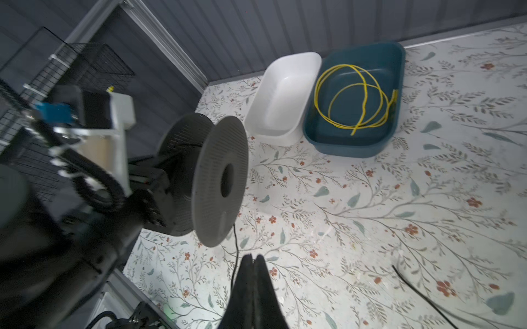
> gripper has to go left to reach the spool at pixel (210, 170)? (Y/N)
Y
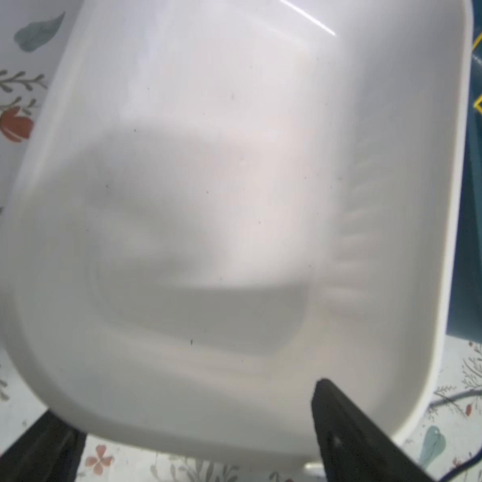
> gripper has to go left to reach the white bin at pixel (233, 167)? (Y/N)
N
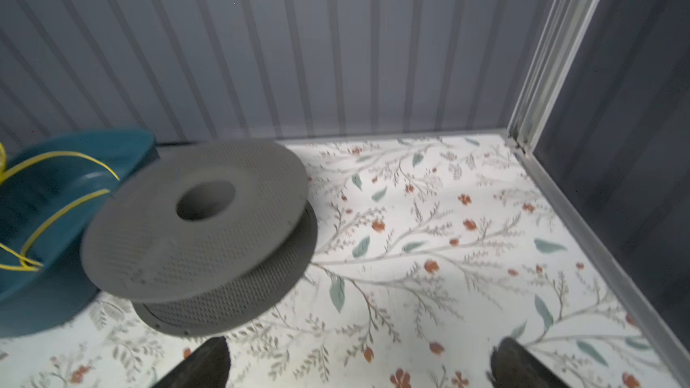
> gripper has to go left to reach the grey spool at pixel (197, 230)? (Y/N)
Y
